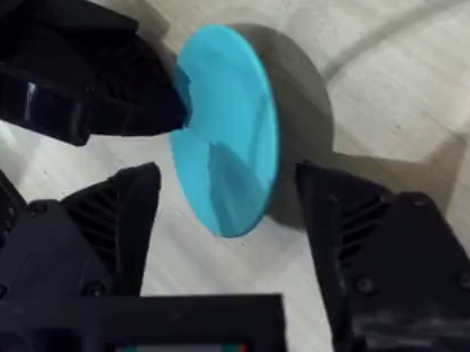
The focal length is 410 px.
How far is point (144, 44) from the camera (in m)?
0.263
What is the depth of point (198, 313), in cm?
10.0
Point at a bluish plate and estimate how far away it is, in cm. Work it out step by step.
Location: (224, 147)
Edges: (224, 26), (224, 235)
Size in the image = 235 - 26 = 209 px
Real size ~ 10.9 cm
Depth = focal length * real size / size in the image = 410 * 10.9 / 209 = 21.4 cm
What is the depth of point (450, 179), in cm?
18.5
